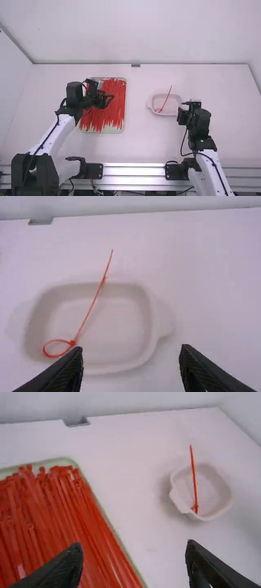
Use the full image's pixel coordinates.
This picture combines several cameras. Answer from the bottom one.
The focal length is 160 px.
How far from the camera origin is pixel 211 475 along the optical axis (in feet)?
1.51

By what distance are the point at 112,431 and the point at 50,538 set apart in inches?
12.61

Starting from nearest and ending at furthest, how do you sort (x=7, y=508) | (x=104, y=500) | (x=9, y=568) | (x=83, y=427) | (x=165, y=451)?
(x=9, y=568) → (x=7, y=508) → (x=104, y=500) → (x=83, y=427) → (x=165, y=451)

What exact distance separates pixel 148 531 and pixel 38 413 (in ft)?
1.23

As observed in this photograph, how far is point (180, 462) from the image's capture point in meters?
0.48

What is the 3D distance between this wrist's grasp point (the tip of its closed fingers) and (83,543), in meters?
0.19

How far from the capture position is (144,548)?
30.2 centimetres

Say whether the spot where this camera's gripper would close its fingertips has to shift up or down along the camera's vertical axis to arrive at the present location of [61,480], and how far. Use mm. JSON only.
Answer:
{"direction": "up", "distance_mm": 57}

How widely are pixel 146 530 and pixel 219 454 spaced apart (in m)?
0.46

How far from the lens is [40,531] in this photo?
0.804ft

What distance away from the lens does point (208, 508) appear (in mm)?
416

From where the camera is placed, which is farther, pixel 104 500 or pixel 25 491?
pixel 104 500

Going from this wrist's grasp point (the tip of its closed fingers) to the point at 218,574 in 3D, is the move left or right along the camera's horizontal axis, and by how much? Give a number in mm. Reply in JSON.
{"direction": "right", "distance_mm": 31}

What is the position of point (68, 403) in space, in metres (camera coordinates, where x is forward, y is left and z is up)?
(0.398, 0.166, 0.223)

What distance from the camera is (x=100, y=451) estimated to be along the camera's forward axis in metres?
0.39

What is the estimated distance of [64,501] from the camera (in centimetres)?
28.5

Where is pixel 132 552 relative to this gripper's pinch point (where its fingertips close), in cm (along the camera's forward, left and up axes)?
(19.5, 0.3, -7.6)

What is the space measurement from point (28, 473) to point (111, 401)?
322 millimetres

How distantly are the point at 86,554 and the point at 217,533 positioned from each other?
12.23 inches

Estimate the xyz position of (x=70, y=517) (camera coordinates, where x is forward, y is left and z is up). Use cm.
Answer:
(27.4, 11.0, -4.5)

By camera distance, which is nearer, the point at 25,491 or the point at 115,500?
the point at 25,491

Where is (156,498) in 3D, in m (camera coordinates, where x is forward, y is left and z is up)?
(0.376, -0.054, -0.016)

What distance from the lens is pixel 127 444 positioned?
0.44 metres

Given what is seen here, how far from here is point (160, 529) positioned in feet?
1.10

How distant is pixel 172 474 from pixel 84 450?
0.22 metres

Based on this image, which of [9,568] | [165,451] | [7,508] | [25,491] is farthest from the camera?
[165,451]

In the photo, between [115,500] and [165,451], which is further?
[165,451]
